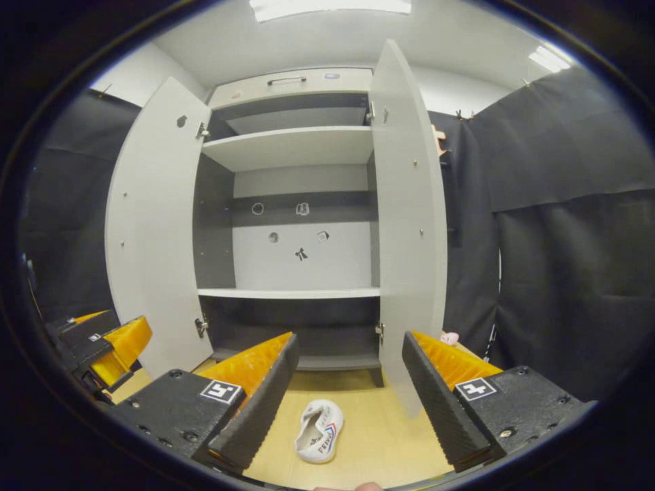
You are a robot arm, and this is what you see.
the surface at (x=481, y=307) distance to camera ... 87 centimetres
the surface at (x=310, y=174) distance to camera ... 66 centimetres
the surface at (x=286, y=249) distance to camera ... 66 centimetres
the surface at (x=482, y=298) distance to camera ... 87 centimetres
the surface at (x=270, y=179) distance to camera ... 67 centimetres
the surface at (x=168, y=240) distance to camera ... 39 centimetres
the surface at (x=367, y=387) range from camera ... 41 centimetres
